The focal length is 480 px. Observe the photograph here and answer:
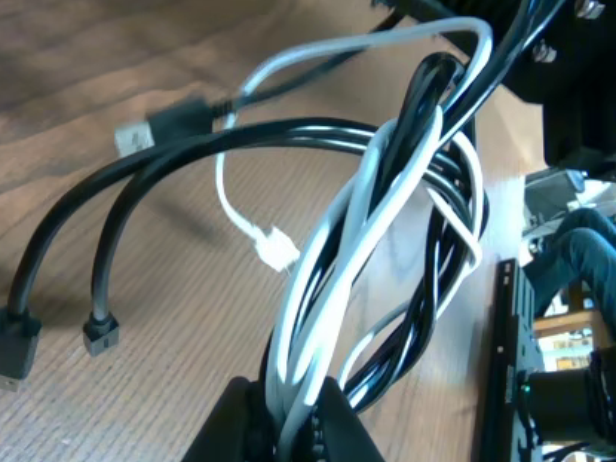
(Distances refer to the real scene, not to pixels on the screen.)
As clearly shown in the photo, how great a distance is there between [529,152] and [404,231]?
60.6 cm

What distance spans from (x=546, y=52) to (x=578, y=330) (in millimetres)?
1945

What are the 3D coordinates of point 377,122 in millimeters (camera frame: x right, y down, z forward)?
(66, -103, 465)

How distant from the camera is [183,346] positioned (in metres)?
0.223

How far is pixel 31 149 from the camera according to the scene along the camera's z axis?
0.631ft

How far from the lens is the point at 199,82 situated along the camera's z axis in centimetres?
28.4

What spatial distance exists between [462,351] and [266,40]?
32.9cm

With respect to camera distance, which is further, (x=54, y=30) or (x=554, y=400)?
(x=554, y=400)

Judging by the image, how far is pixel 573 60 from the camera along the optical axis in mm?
152

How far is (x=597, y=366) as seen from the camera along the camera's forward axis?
1.427 ft

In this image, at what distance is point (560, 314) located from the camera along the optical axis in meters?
1.846

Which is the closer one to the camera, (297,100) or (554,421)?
(297,100)

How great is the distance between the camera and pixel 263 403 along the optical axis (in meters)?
0.083

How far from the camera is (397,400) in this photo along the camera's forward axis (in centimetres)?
35.2

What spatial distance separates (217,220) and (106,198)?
66 millimetres

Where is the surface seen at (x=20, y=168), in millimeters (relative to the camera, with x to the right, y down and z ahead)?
(-115, -25, 186)

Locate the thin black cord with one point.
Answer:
(281,128)

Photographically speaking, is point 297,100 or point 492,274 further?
point 492,274
